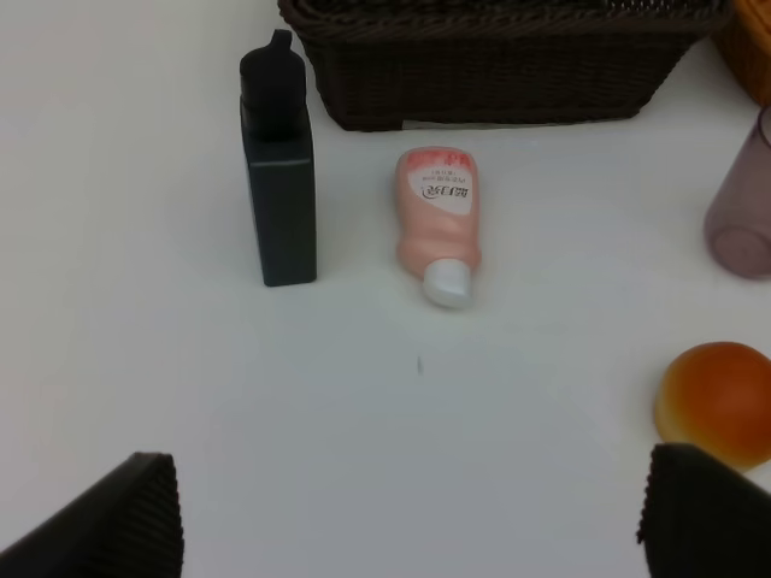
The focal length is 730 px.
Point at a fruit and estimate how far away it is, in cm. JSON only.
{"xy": [717, 385], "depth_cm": 36.6}
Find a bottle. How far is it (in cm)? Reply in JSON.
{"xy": [280, 192], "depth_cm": 38.0}
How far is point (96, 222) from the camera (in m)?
0.466
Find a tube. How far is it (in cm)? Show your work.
Position in the image: (437, 222)
Edge pixels: (401, 228), (478, 226)
Size in pixels = √((478 - 401)² + (228 - 226)²) = 77 px
Real size ≈ 4.8 cm
Distance from the camera = focal length · real size / size in pixels = 730 · 4.8 / 77 = 45.5 cm
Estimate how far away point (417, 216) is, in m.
0.452
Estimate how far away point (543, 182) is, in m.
0.515
